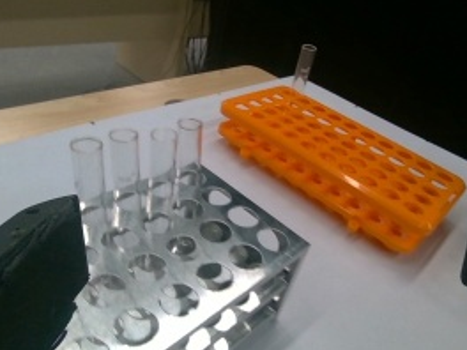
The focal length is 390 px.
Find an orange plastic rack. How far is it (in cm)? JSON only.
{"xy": [391, 193], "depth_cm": 34.0}
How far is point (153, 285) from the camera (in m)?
0.18
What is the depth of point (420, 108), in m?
1.10
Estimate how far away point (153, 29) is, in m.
1.71
